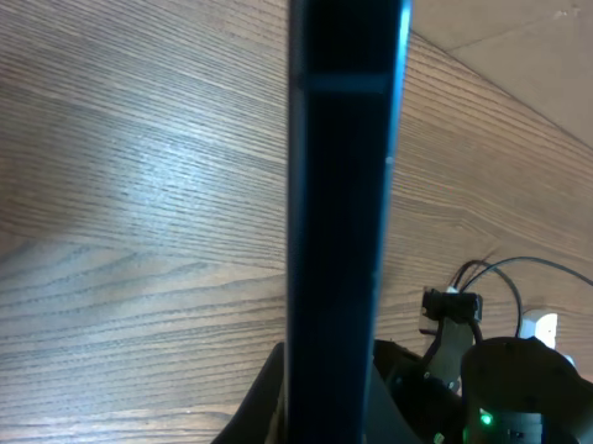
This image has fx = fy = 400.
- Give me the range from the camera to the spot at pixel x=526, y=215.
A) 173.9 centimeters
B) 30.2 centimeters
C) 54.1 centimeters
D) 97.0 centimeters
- C
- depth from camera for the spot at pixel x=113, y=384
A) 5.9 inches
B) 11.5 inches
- B
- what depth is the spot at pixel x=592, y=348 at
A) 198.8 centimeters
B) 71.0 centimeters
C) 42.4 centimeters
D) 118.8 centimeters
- B
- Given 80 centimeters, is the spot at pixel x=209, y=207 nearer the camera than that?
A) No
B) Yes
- B
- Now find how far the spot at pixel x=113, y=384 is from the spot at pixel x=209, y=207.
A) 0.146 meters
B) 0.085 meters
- A
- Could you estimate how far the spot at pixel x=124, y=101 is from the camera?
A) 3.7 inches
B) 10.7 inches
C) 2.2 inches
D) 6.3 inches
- B
